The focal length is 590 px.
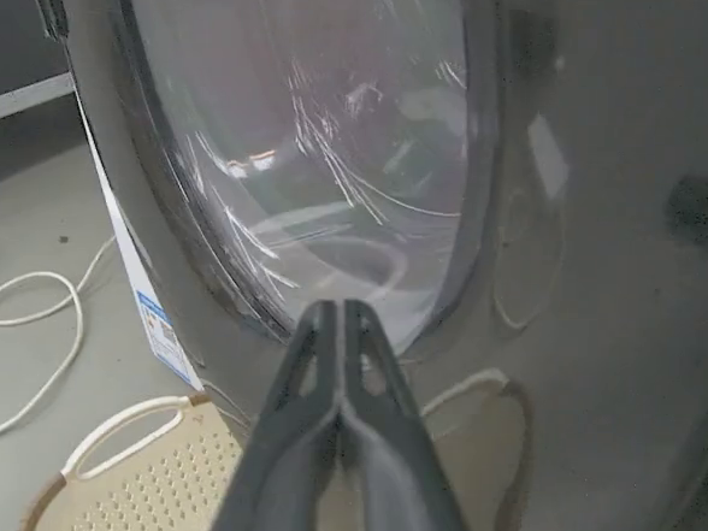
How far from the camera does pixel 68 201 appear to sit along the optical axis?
1.075 meters

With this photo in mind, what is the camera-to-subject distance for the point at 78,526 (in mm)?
468

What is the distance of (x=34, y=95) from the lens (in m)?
1.082

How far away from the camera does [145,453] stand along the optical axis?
0.501m

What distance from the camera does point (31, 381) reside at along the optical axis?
28.74 inches

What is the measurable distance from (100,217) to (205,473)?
634 mm

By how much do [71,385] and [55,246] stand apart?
338mm

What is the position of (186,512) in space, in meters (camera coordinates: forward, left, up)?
(0.562, 0.164, -0.242)

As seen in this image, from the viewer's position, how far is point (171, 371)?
739 mm

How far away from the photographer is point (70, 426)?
67.0 centimetres

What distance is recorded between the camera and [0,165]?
1.193 m

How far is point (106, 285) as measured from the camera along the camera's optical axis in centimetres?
88.1

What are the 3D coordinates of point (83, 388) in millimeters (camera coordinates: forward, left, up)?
(720, 339, -155)

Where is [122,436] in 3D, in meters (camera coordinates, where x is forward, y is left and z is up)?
(0.662, 0.267, -0.198)
